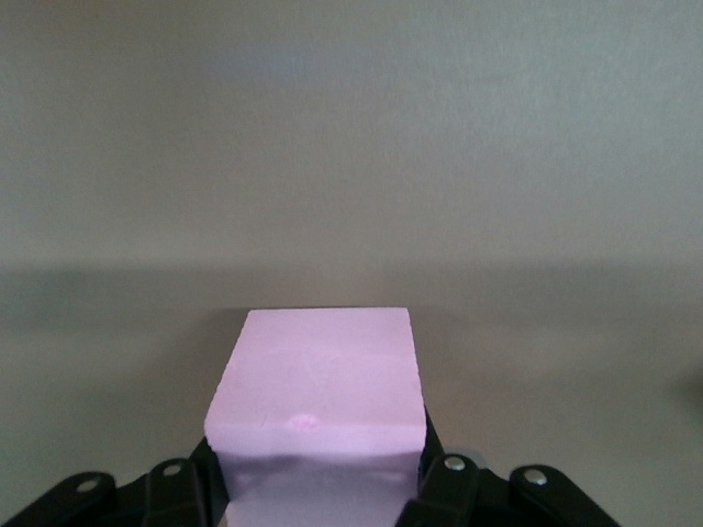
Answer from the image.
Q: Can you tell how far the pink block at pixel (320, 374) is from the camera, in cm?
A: I'd estimate 13.7 cm.
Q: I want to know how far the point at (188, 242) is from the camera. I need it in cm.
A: It's 19.4 cm away.
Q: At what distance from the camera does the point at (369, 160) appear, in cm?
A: Looks like 18.9 cm.
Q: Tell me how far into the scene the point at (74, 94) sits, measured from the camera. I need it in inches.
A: I'd estimate 7.1 in.
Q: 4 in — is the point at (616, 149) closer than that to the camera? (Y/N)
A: N.
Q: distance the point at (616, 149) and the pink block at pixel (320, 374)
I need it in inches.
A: ~6.6 in
